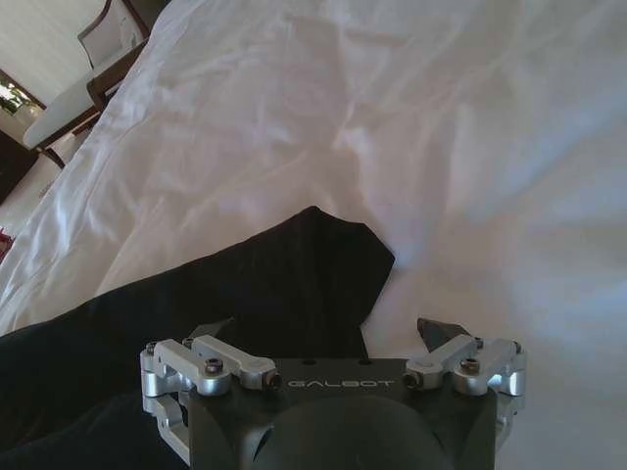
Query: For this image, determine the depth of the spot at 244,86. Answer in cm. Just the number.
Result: 51.6
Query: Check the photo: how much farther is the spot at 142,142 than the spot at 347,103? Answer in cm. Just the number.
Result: 19.1
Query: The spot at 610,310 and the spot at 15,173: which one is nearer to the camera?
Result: spot at 610,310
